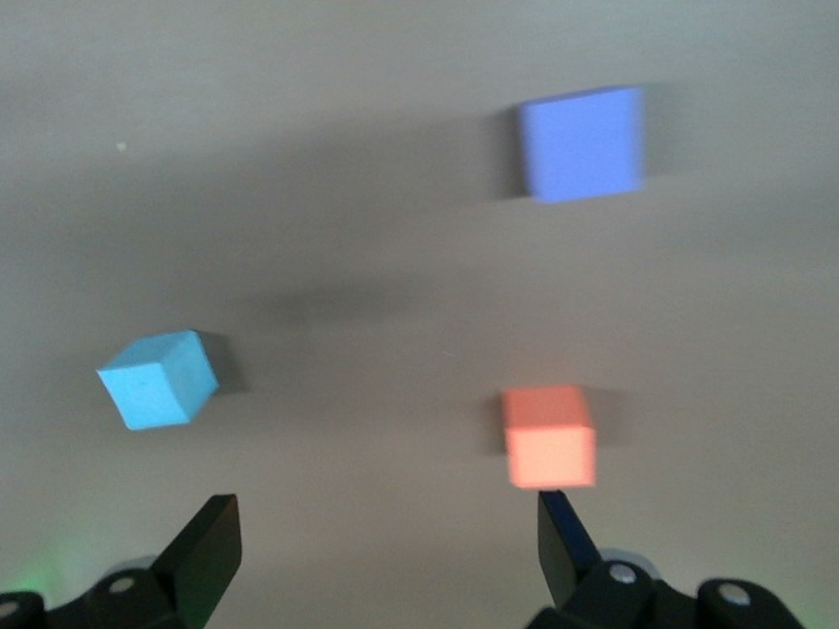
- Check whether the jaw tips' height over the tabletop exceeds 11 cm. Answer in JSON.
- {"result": true}
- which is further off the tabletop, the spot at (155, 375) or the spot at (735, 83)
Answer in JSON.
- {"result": "spot at (155, 375)"}
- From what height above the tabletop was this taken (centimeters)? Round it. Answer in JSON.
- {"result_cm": 39}
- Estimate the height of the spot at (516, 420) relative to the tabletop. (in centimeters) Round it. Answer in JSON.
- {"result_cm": 4}
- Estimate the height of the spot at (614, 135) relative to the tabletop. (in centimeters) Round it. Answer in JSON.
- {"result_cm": 6}
